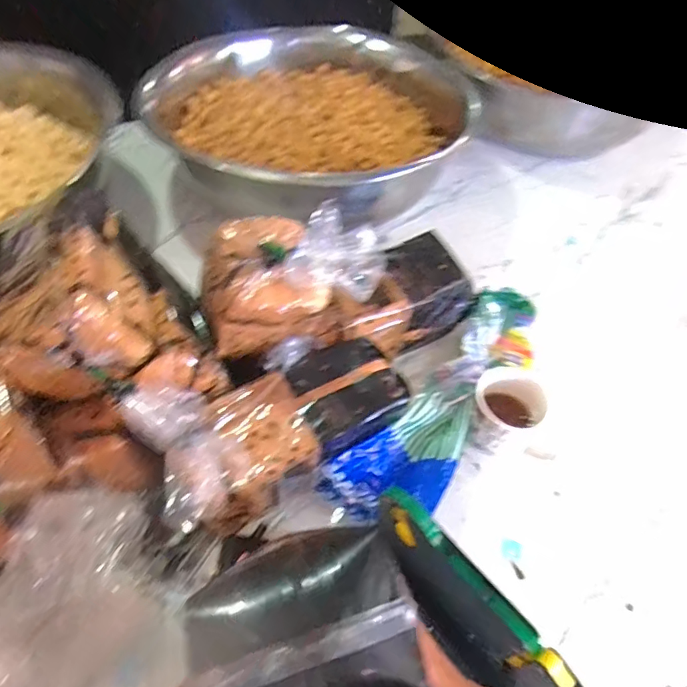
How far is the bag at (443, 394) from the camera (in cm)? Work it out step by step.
Endpoints: (534, 307), (344, 515)
Actual size: about 35.9 cm
Size in pixels = sqrt((534 - 344)^2 + (515 - 307)^2) = 282 px
Focal length: about 510 px
Depth = focal length * actual size / size in pixels = 510 * 35.9 / 282 = 64.9 cm
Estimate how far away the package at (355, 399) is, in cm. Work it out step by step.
Endpoints: (305, 420), (395, 370)
Actual size: about 12.0 cm
Size in pixels = sqrt((395 - 305)^2 + (420 - 370)^2) = 103 px
Depth = focal length * actual size / size in pixels = 510 * 12.0 / 103 = 59.4 cm
